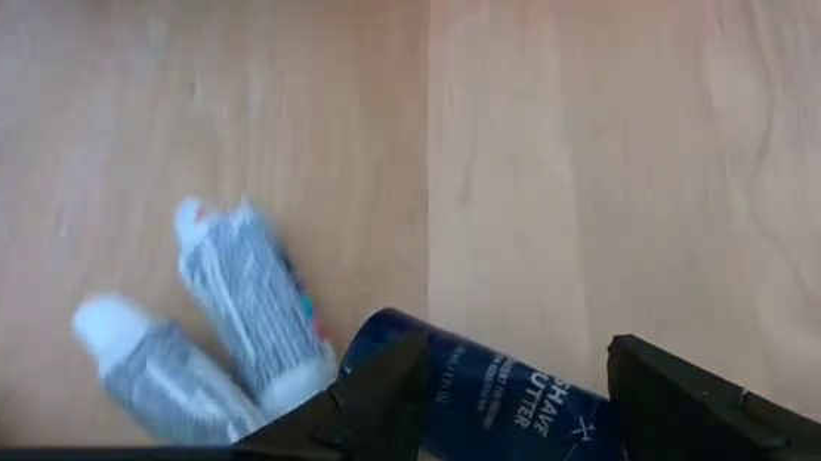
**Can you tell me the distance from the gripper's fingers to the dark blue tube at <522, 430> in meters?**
roughly 0.018 m

